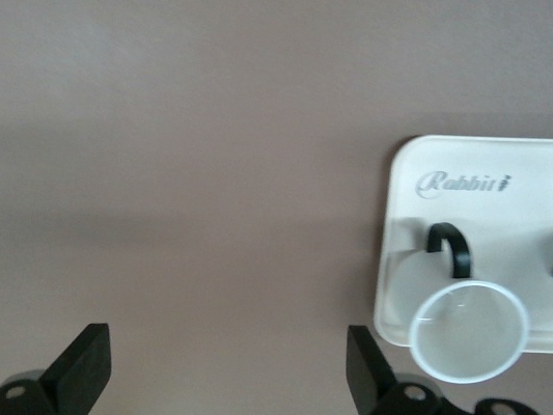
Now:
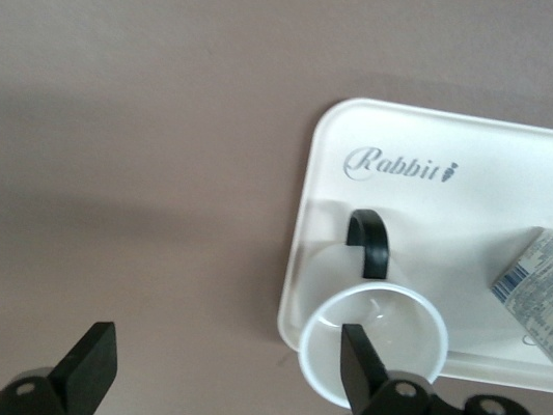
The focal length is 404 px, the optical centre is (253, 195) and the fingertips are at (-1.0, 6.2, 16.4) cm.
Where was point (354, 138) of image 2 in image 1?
[423, 166]
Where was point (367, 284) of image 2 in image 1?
[458, 283]
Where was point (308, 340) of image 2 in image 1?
[416, 337]
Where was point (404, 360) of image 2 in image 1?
[491, 341]
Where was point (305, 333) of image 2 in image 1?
[412, 330]
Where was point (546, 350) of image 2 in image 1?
out of view
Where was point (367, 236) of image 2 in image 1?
[451, 244]
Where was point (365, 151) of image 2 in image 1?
[433, 175]
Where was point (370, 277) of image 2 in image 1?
[459, 277]
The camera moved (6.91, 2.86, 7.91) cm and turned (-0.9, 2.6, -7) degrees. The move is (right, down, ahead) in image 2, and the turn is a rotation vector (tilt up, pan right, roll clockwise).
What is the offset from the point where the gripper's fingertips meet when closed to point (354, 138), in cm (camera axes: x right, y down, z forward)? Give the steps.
Match in image 1: (423, 166)
Lens distortion: small
Corrected for the turn = (423, 166) rotated by (0.9, -2.6, 7) degrees = (405, 180)
Parallax in x = 405 − 354 = 51 px
Pixels from centre = 405 − 253 = 152 px
Depth = (focal length × move right − pixels from centre × move ahead) / parallax = (404 × 6.91 − 152 × 7.91) / 51 = (2791.64 − 1202.32) / 51 = 1589.32 / 51 = 31.2 cm
Right of the camera = (x − centre x) × depth / focal length = (354 − 253) × 31.2 / 404 = 7.8 cm
Down from the camera = (y − centre y) × depth / focal length = (138 − 195) × 31.2 / 404 = -4.4 cm
Offset = (right, down, depth) − fingertips = (7.8, -4.4, 31.2) − (-1.0, 6.2, 16.4) = (8.8, -10.6, 14.8) cm
Would closing now pinch that exact spot? no
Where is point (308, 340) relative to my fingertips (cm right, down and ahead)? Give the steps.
Match in image 1: (416, 337)
Lens distortion: small
Corrected for the turn = (416, 337) rotated by (0.9, -2.6, 7) degrees = (377, 345)
Parallax in x = 377 − 308 = 69 px
Pixels from centre = 377 − 253 = 124 px
Depth = (focal length × move right − pixels from centre × move ahead) / parallax = (404 × 6.91 − 124 × 7.91) / 69 = (2791.64 − 980.84) / 69 = 1810.8 / 69 = 26.2 cm
Right of the camera = (x − centre x) × depth / focal length = (308 − 253) × 26.2 / 404 = 3.6 cm
Down from the camera = (y − centre y) × depth / focal length = (340 − 195) × 26.2 / 404 = 9.4 cm
Offset = (right, down, depth) − fingertips = (3.6, 9.4, 26.2) − (-1.0, 6.2, 16.4) = (4.6, 3.2, 9.8) cm
Would closing now pinch that exact spot? no
